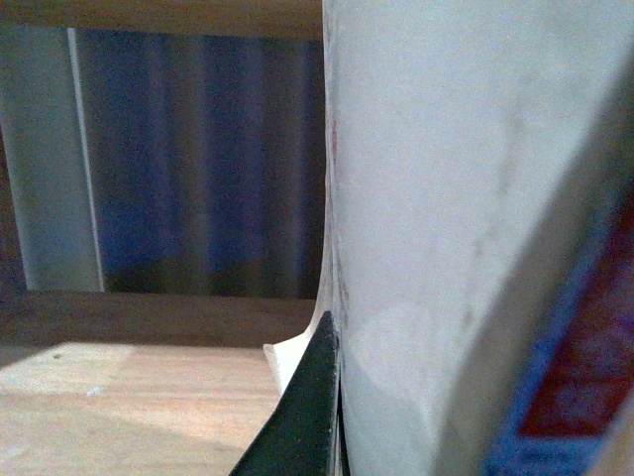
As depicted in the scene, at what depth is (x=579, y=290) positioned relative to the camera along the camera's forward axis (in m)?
0.07

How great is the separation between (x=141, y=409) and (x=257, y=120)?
1.277ft

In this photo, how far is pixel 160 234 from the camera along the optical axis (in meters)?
0.59

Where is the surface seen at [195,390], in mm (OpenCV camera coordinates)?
(-109, 132, 355)

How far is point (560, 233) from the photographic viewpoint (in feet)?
0.25

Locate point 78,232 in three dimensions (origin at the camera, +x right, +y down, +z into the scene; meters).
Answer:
(-0.344, -0.016, 0.568)

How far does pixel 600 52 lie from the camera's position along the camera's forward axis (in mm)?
70

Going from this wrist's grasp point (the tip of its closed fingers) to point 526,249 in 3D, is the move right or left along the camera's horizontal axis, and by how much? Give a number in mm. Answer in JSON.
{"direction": "right", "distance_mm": 32}

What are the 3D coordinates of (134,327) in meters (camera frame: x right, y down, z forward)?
(-0.214, 0.099, 0.461)

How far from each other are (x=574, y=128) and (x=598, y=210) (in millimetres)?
16

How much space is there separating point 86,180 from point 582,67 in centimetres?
60.9

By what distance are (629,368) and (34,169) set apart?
65.1 cm

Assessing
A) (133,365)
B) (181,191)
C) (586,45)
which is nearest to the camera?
(586,45)

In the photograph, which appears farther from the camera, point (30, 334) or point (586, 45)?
point (30, 334)

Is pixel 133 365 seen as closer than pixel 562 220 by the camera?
No

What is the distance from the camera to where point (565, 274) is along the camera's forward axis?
2.96 inches

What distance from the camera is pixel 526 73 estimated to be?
0.08 metres

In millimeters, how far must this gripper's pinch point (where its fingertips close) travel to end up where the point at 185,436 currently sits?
260

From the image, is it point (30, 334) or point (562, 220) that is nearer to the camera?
point (562, 220)

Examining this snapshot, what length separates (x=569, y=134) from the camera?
7.3cm

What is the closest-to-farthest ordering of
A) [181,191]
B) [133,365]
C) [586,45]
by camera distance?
[586,45] → [133,365] → [181,191]

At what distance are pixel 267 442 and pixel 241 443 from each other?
0.27 metres

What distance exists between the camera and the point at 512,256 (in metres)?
0.08

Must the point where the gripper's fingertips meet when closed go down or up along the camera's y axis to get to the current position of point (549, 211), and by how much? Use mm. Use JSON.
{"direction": "up", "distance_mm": 27}

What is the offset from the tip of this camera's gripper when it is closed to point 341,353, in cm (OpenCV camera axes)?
(-0.4, 0.1, -2.1)

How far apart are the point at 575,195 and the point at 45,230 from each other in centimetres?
65.0

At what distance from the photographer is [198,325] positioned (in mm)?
474
